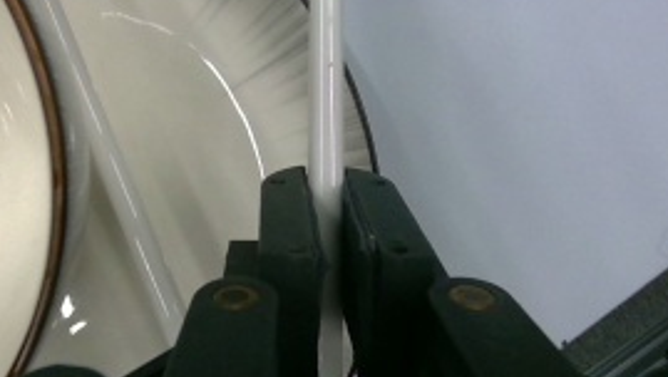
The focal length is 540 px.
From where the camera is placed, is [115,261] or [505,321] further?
[115,261]

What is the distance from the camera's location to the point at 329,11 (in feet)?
0.329

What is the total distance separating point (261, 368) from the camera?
57mm

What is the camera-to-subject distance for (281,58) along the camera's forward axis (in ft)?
0.429

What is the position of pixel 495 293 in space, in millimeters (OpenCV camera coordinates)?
(21, 14, 73)

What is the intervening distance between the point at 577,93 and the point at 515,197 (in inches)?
1.55

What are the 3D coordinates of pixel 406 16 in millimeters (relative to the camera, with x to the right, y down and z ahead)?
(21, -52, 163)

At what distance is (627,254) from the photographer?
193 mm

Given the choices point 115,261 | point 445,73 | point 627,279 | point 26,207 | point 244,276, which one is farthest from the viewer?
point 627,279

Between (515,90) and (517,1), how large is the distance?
2.8cm

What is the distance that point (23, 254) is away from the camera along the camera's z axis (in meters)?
0.117

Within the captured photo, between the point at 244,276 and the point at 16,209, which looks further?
the point at 16,209

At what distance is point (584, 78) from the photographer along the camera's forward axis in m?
0.182

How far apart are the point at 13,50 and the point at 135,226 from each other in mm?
52

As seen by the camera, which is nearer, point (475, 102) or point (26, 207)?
point (26, 207)

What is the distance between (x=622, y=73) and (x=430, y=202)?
0.078 metres

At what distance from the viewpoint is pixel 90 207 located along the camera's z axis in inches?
5.33

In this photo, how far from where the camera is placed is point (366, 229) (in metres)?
0.083

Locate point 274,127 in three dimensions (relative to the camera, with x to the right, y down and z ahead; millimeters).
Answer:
(-16, -16, 139)

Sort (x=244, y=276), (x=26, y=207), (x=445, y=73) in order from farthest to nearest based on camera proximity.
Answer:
(x=445, y=73), (x=26, y=207), (x=244, y=276)

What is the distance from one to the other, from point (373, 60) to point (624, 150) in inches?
3.62

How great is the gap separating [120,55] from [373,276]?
0.298 ft

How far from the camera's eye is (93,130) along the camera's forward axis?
130 millimetres
